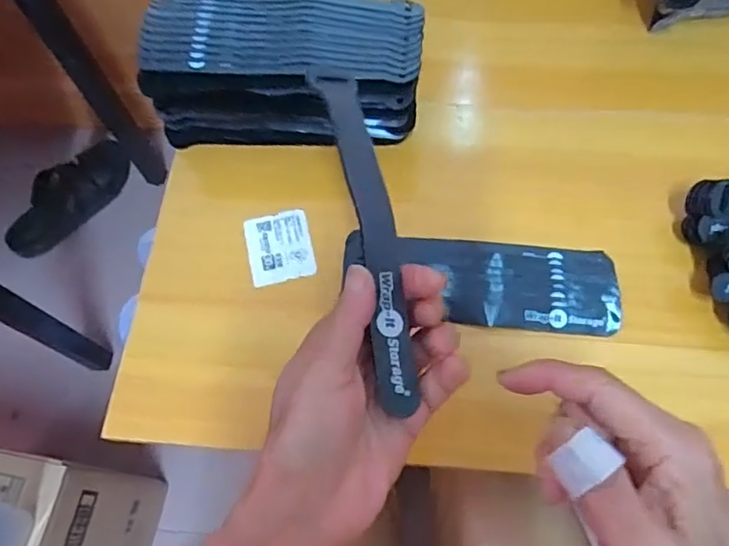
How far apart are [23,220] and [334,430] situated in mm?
1031

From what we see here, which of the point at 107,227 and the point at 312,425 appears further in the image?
the point at 107,227

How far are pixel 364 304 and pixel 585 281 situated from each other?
0.23 m

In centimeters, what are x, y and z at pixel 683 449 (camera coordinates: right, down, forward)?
(11.8, 6.6, 21.4)

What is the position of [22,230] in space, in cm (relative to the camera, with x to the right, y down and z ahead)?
(-59.8, -7.5, 104.9)

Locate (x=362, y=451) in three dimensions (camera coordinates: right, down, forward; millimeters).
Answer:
(-1, 77, 252)

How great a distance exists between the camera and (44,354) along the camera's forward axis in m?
0.97

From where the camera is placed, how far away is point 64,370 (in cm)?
96.9

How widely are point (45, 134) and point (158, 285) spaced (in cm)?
81.5

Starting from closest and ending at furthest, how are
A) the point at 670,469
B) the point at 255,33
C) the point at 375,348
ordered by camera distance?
the point at 670,469 → the point at 375,348 → the point at 255,33

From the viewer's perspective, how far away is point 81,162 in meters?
1.08

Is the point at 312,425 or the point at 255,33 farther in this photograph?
the point at 255,33

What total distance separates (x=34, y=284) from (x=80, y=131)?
1.059 feet

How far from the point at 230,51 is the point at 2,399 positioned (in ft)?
2.65

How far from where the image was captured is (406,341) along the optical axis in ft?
0.90

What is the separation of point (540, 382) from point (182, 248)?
322 millimetres

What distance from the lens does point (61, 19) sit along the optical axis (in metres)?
0.81

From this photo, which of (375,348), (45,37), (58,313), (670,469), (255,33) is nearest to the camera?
(670,469)

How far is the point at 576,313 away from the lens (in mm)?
421

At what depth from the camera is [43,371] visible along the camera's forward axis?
3.178 feet

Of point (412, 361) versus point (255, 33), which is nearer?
point (412, 361)

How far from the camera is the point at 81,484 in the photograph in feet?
2.16

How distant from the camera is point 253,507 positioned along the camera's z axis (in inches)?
9.15
